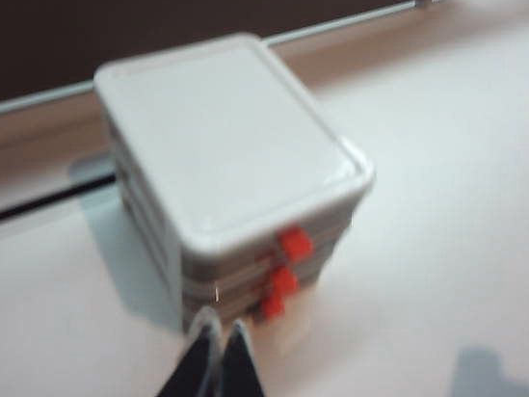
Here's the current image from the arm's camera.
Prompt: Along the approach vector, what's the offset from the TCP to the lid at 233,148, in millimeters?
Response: Approx. 176 millimeters.

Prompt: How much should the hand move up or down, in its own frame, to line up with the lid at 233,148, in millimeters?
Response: Down by 41 millimeters.

